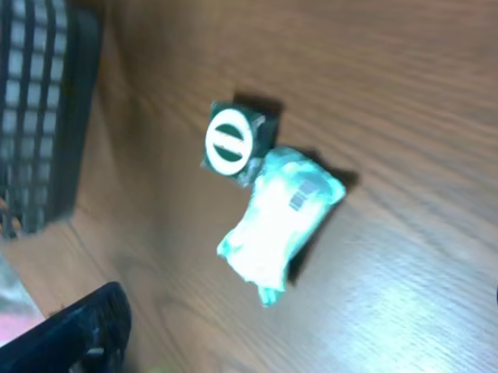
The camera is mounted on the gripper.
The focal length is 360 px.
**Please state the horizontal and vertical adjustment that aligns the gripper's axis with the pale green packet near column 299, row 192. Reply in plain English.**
The sideways and vertical offset from the gripper's axis to the pale green packet near column 299, row 192 is 0.003 metres to the left and 0.059 metres down.

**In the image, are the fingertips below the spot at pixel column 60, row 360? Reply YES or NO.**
NO.

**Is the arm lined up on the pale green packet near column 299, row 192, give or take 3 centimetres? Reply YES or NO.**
NO

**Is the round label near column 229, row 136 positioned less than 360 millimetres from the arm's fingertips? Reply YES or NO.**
YES

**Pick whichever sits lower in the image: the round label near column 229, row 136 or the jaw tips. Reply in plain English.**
The jaw tips are lower in the image.

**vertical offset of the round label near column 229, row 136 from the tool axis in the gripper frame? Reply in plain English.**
The gripper's vertical error to the round label near column 229, row 136, expressed in its own frame, is 0.034 metres down.

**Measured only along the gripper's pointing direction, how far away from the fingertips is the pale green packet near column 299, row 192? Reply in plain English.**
The approach-axis offset between the TCP and the pale green packet near column 299, row 192 is 0.173 metres.

